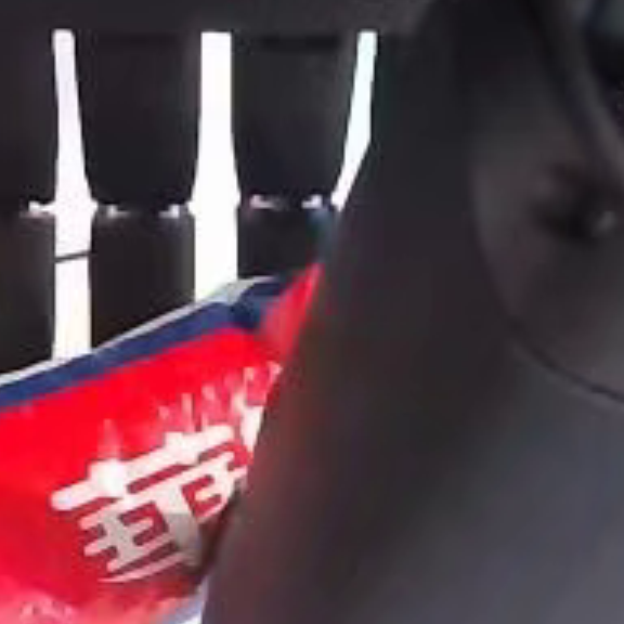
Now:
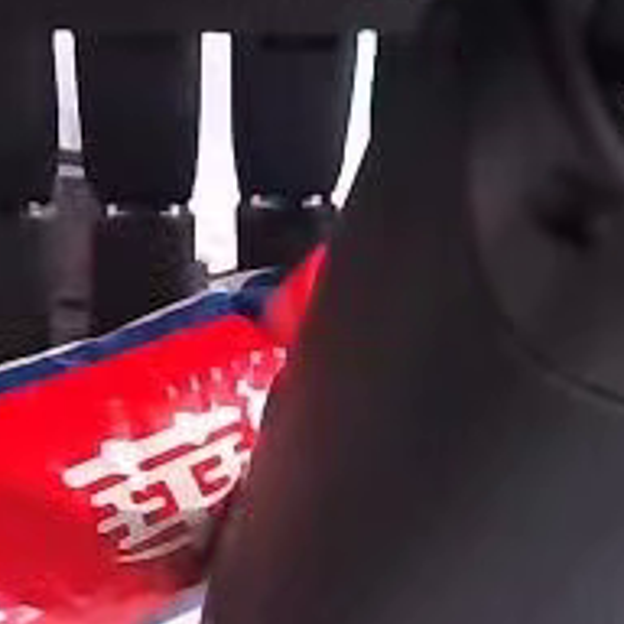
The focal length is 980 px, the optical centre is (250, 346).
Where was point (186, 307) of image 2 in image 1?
on the gripper
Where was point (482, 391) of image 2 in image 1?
on the gripper
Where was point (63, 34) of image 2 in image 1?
on the gripper
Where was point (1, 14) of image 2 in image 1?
on the gripper
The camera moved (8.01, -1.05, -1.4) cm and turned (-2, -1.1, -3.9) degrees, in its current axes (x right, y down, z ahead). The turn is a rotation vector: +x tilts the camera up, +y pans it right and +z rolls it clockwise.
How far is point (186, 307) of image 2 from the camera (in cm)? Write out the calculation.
Same point in image 1: it moves with the camera, so can't triangulate
Depth by eye: about 6.7 cm
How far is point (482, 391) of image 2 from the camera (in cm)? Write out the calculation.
Same point in image 1: it moves with the camera, so can't triangulate
Depth by eye: about 10.3 cm
